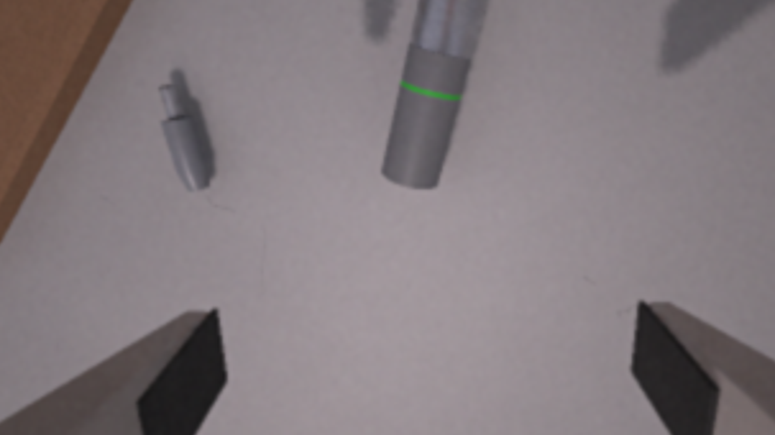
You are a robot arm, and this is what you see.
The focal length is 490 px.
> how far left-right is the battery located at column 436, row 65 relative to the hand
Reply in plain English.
Something like 0.002 metres to the right.
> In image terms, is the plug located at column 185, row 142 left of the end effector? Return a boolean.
true
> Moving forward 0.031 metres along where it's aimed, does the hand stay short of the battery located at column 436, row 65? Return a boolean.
true
